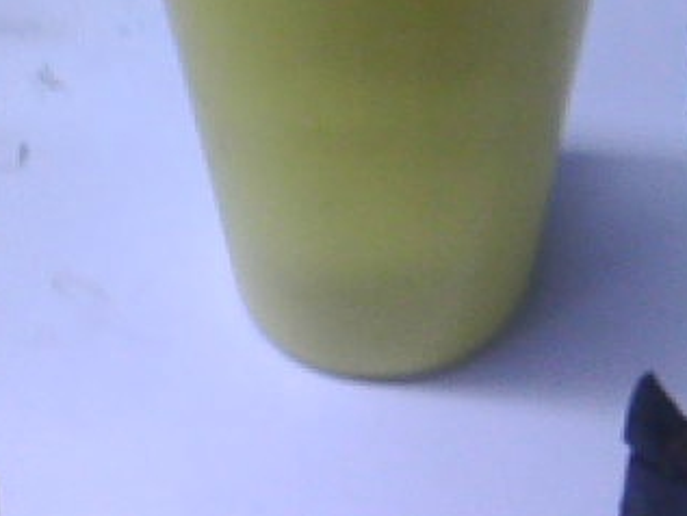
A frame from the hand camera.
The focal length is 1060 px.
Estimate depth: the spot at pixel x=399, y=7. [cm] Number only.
12.8

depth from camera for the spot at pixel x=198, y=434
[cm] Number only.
21.5

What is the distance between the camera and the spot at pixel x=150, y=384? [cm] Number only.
22.1

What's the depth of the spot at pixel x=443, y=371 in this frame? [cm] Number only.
22.1

